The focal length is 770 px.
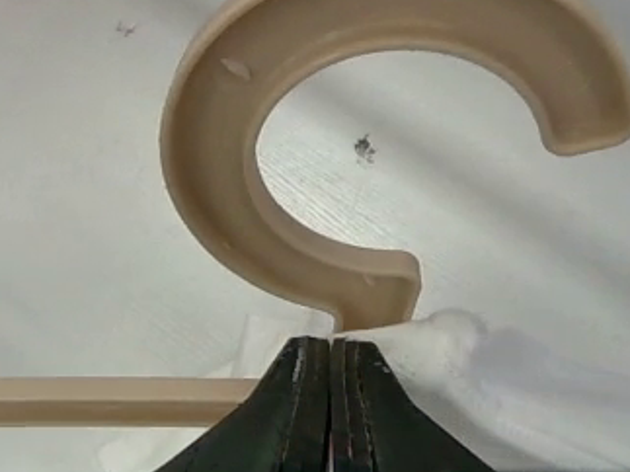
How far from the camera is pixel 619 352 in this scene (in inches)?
18.49

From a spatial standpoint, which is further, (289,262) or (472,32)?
(289,262)

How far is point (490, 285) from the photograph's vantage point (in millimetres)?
488

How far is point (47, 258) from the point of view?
20.22 inches

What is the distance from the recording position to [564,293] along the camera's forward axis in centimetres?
48.3

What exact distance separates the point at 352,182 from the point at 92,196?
0.176 meters

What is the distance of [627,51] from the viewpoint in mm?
531

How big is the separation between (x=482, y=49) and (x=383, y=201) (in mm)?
397

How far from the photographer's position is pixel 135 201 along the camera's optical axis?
1.711 feet

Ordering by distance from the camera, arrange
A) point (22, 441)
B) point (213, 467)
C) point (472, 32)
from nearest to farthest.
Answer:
point (213, 467) → point (472, 32) → point (22, 441)

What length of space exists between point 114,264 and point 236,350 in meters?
0.102

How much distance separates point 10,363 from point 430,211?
28.8 cm

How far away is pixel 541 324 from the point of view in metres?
0.478

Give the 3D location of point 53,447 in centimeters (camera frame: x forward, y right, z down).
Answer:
(47.6, -16.2, 13.1)

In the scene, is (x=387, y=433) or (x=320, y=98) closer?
(x=387, y=433)

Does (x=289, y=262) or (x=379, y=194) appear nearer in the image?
(x=289, y=262)

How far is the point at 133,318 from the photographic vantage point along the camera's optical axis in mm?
497

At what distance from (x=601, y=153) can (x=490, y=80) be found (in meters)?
0.091

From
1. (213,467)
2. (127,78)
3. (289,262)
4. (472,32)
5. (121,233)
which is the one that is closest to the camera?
(213,467)

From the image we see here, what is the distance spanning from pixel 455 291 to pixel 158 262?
193mm

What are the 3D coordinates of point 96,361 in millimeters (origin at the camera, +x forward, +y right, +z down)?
(490, -139, 80)

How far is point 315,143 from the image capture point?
52.6 cm

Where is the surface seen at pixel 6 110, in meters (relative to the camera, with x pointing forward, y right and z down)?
(0.550, -0.219, -0.089)
